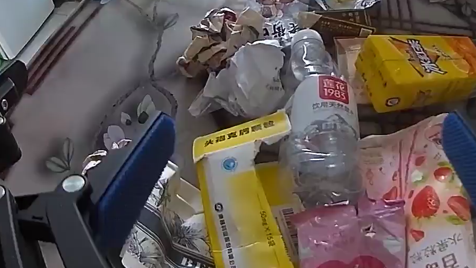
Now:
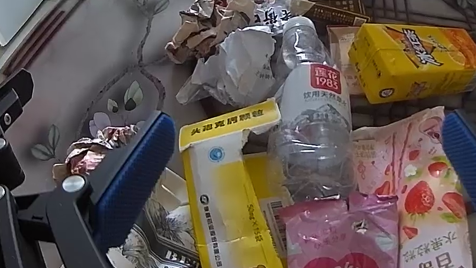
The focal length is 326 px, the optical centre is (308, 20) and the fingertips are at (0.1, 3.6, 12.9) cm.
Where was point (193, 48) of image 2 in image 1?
[204, 62]
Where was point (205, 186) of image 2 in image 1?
[219, 194]
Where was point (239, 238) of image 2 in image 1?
[252, 244]
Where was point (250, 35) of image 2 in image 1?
[259, 48]
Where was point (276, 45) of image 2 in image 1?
[285, 58]
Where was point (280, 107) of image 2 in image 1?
[290, 117]
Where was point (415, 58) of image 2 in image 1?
[420, 67]
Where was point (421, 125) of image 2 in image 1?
[427, 131]
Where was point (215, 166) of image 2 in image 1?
[228, 175]
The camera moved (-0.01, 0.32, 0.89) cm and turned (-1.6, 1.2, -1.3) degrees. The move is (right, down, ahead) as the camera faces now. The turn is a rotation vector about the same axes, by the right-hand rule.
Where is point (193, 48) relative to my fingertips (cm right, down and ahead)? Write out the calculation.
Match in image 1: (204, 62)
Lens distortion: small
Corrected for the turn = (204, 62) rotated by (1.6, -1.2, 1.3) degrees = (196, 51)
Parallax in x = 196 - 193 = 3 px, too small to triangulate
Estimated depth: about 27.0 cm
Right of the camera: about -10.0 cm
Down from the camera: about 2.4 cm
Offset = (right, down, depth) - fingertips = (-10.0, 2.4, 27.0) - (0.1, 3.6, 12.9) = (-10.1, -1.2, 14.1) cm
Between the fingers? no
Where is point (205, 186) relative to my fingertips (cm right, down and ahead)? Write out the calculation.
Match in image 1: (219, 194)
Lens distortion: too large to triangulate
Estimated depth: about 17.0 cm
Right of the camera: about -6.2 cm
Down from the camera: about 9.9 cm
Offset = (right, down, depth) - fingertips = (-6.2, 9.9, 17.0) - (0.1, 3.6, 12.9) = (-6.3, 6.3, 4.1) cm
Between the fingers? no
